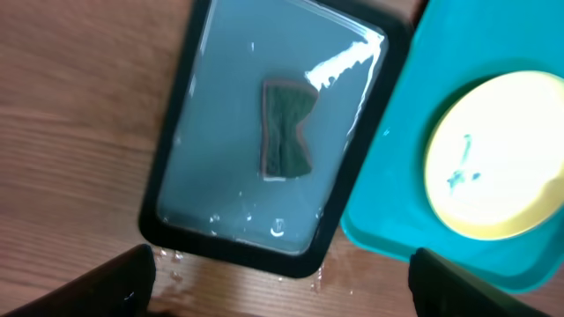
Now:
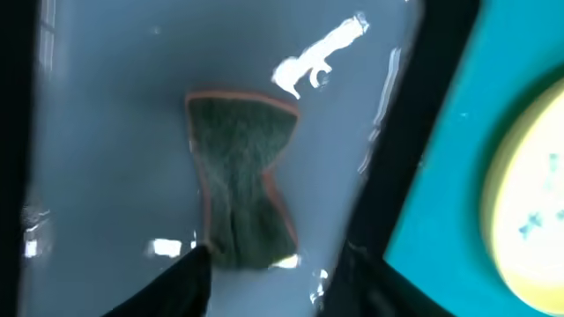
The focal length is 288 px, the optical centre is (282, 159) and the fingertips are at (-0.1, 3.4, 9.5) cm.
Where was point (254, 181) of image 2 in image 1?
[293, 129]
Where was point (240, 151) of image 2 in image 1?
[288, 112]
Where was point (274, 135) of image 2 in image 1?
[306, 105]
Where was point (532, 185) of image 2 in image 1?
[455, 154]
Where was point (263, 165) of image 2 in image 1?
[298, 121]
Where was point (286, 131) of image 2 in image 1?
[311, 104]
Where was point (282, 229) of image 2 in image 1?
[304, 158]
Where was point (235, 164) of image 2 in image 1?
[285, 118]
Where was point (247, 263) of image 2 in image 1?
[285, 173]
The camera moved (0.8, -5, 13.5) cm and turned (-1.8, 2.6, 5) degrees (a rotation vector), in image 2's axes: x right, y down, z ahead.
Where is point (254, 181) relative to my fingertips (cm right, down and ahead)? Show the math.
Same point in image 1: (293, 129)
Lens distortion: small
Without the rotation = (293, 129) rotated by (1.8, -2.6, -5) degrees = (277, 120)
Parallax in y = 120 − 181 = -61 px
Pixels from centre = 120 − 159 = -39 px
Depth = (focal length × move down − pixels from centre × move ahead) / parallax = (288 × (-5) − (-39) × 13.5) / (-61) = (-1440 − (-526.5)) / (-61) = -913.5 / (-61) = 15.0 cm
Right of the camera = (x − centre x) × depth / focal length = (254 − 282) × 15.0 / 288 = -1.5 cm
Down from the camera = (y − centre y) × depth / focal length = (181 − 159) × 15.0 / 288 = 1.1 cm
Offset = (right, down, depth) − fingertips = (-1.5, 1.1, 15.0) − (-0.1, 3.4, 9.5) = (-1.4, -2.3, 5.5) cm
Between the fingers? no
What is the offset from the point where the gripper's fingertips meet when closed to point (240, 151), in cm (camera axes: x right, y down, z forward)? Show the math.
Same point in image 1: (288, 112)
Lens distortion: small
Without the rotation = (288, 112) rotated by (1.8, -2.6, -5) degrees = (270, 103)
Parallax in y = 103 − 151 = -48 px
Pixels from centre = 103 − 159 = -56 px
Depth = (focal length × move down − pixels from centre × move ahead) / parallax = (288 × (-5) − (-56) × 13.5) / (-48) = (-1440 − (-756)) / (-48) = -684 / (-48) = 14.2 cm
Right of the camera = (x − centre x) × depth / focal length = (240 − 282) × 14.2 / 288 = -2.1 cm
Down from the camera = (y − centre y) × depth / focal length = (151 − 159) × 14.2 / 288 = -0.4 cm
Offset = (right, down, depth) − fingertips = (-2.1, -0.4, 14.2) − (-0.1, 3.4, 9.5) = (-2.0, -3.8, 4.7) cm
Between the fingers? no
